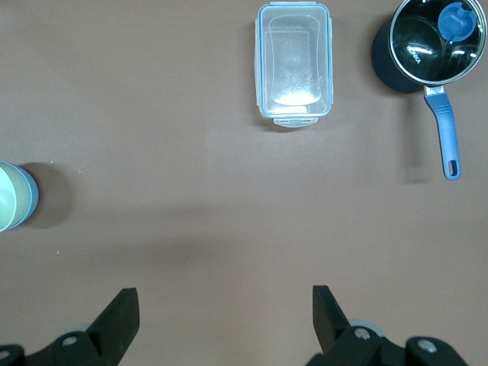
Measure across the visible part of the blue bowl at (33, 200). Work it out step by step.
Physical span ≈ 10.7 cm
Edge pixels: (19, 167), (19, 224)
Span in pixels = 224 − 167 = 57 px
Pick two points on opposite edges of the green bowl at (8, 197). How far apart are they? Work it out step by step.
Physical span ≈ 10.7 cm
Edge pixels: (19, 167), (19, 224)
Span in pixels = 224 − 167 = 57 px
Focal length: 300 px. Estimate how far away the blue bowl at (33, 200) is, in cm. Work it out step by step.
Depth = focal length × physical span ÷ span in pixels = 300 × 10.7 ÷ 57 = 56.3 cm
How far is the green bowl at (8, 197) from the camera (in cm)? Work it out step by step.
Depth = focal length × physical span ÷ span in pixels = 300 × 10.7 ÷ 57 = 56.3 cm
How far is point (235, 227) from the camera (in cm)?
61.6
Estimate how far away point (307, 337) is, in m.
0.64
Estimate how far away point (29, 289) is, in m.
0.62
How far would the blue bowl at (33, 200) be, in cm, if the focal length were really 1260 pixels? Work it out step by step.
Depth = focal length × physical span ÷ span in pixels = 1260 × 10.7 ÷ 57 = 236.5 cm
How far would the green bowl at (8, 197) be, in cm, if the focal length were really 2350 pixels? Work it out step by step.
Depth = focal length × physical span ÷ span in pixels = 2350 × 10.7 ÷ 57 = 441.1 cm
